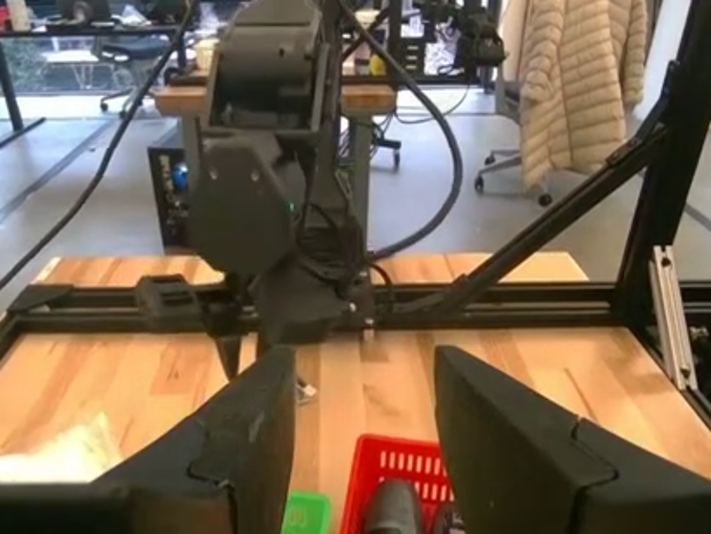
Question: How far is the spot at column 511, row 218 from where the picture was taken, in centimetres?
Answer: 297.7

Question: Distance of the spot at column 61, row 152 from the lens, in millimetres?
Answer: 3954

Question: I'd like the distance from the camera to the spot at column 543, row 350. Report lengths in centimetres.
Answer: 63.9

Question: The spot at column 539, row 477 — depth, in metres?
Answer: 0.068

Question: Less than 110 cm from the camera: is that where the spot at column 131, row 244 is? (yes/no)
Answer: No

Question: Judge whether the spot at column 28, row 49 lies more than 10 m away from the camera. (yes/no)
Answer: No

